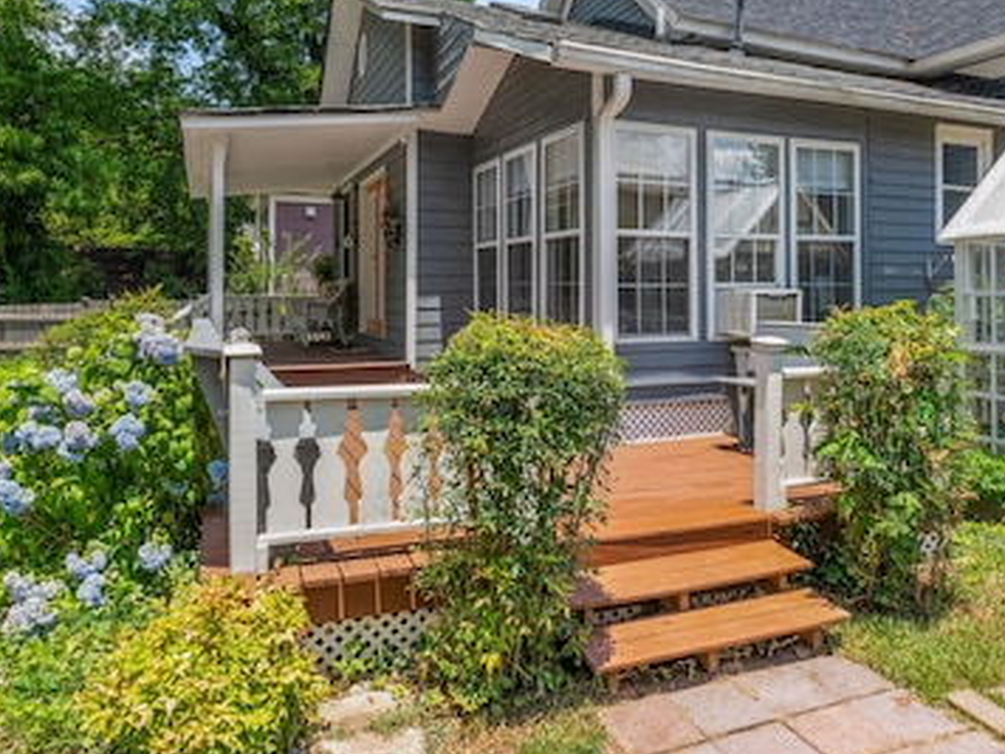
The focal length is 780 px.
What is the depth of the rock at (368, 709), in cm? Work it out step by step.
Edge pixels: (323, 728), (403, 696)
Actual span ≈ 36.6 cm
Apparent span = √((403 - 323)² + (728 - 696)²) = 86 px
Depth = focal length · actual span / apparent span = 780 · 36.6 / 86 = 332.0 cm
